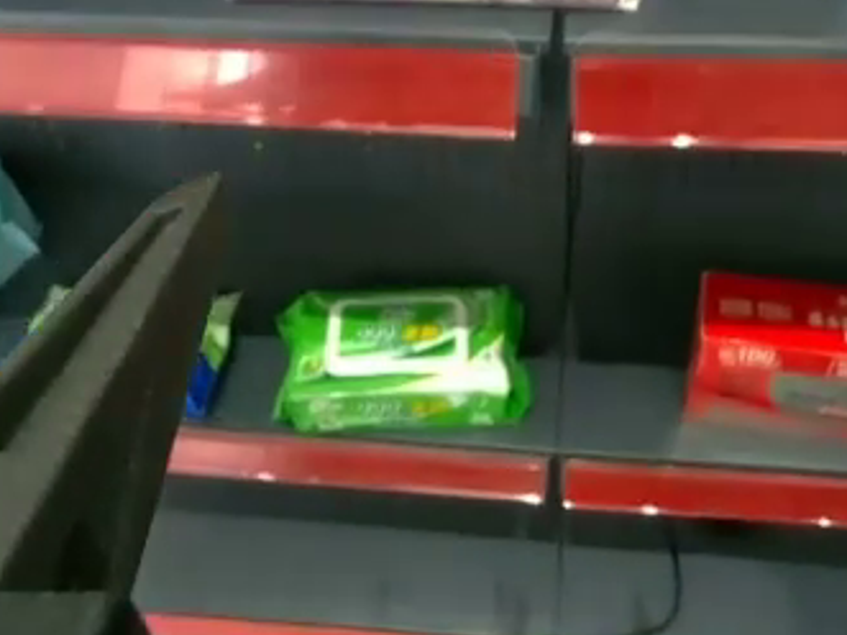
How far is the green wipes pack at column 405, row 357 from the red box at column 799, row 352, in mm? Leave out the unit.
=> 314
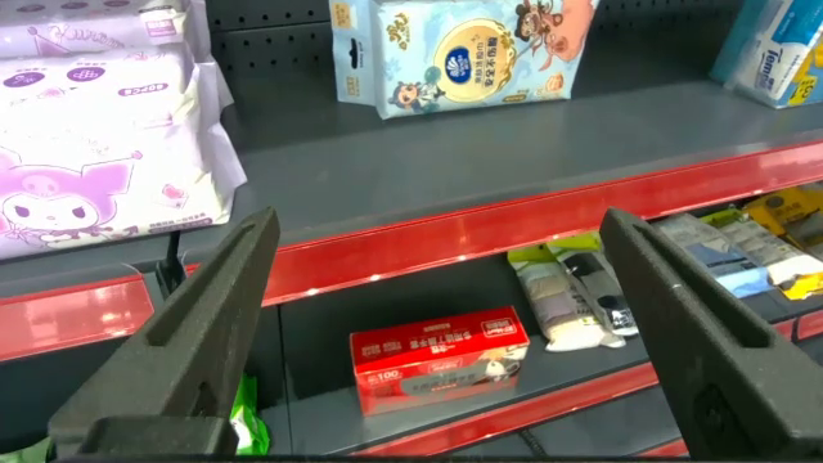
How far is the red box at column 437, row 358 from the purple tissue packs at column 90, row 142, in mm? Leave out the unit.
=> 437
